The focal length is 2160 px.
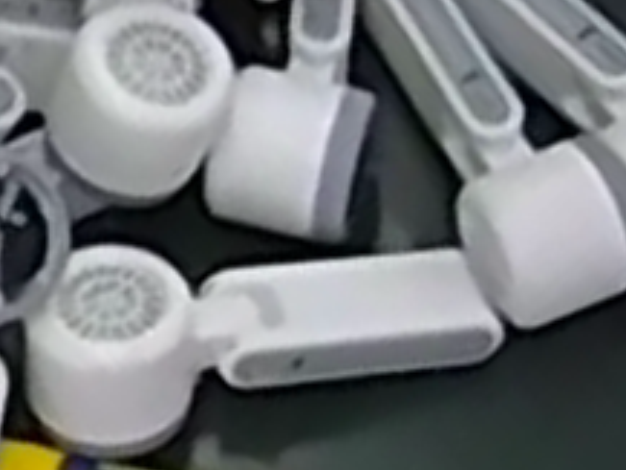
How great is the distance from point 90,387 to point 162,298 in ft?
0.129

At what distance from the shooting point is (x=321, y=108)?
0.792m

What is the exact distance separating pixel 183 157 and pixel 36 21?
0.268 ft

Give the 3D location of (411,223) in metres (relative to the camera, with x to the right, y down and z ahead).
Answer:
(0.038, -0.004, 0.829)

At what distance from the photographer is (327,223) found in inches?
31.35

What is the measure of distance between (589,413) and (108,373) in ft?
0.572

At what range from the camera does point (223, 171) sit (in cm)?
79.4

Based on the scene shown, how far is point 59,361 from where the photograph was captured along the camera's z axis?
0.735 m

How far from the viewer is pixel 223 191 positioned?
2.615 feet

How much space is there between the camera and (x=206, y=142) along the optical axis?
0.752m

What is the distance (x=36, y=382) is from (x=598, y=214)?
0.681 feet

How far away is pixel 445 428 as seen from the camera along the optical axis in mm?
760

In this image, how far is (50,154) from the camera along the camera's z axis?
0.774 m

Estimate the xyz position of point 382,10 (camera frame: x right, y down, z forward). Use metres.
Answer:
(0.027, -0.087, 0.832)

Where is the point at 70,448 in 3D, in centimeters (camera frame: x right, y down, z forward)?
(-8.4, 7.4, 75.0)

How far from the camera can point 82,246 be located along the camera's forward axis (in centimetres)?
75.2

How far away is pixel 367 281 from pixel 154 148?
95mm

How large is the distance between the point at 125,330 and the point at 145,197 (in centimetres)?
5.5
